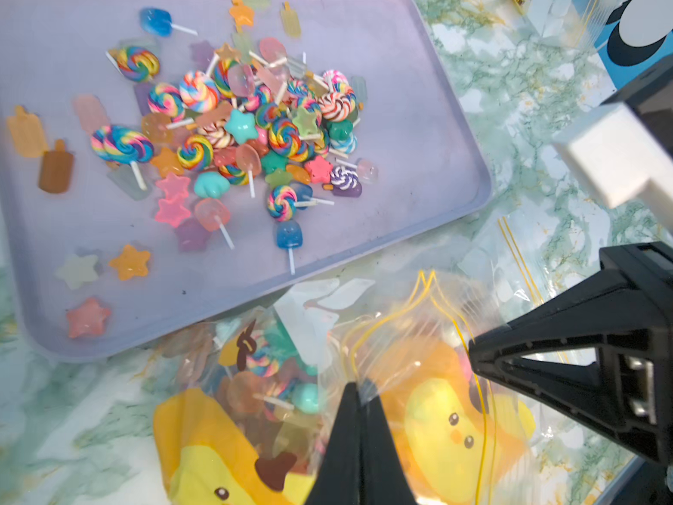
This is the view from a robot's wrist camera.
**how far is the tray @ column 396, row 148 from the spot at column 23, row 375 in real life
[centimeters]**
31.1cm

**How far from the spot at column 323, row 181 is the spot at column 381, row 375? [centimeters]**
15.0cm

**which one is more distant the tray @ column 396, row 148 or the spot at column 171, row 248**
the tray @ column 396, row 148

